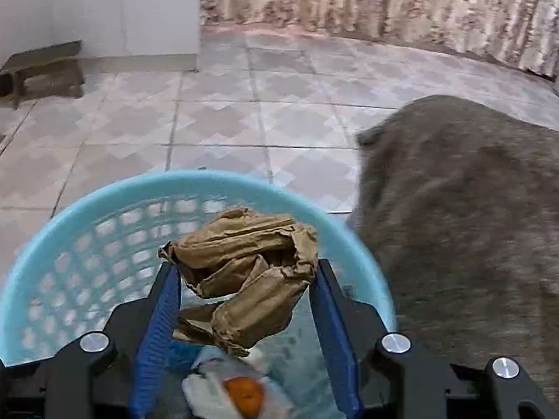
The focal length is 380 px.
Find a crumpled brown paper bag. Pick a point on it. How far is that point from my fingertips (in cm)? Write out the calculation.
Where the fingertips would meet: at (241, 279), depth ~ 13.1 cm
Crumpled brown paper bag: at (244, 273), depth ~ 11.3 cm
Ahead = object depth - fingertip depth = 11.3 - 13.1 = -1.8 cm
Right of the fingertips ~ 0.1 cm
Down from the fingertips ~ -0.6 cm
Distance = sqrt(ahead**2 + right**2 + down**2) = sqrt((-1.8)**2 + 0.1**2 + (-0.6)**2) = 1.9 cm
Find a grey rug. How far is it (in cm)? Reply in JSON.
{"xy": [490, 229], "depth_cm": 27.3}
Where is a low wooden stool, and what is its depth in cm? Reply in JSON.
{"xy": [47, 75], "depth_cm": 147.8}
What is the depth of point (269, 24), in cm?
212.7
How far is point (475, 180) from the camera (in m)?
0.319
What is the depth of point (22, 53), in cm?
141.9
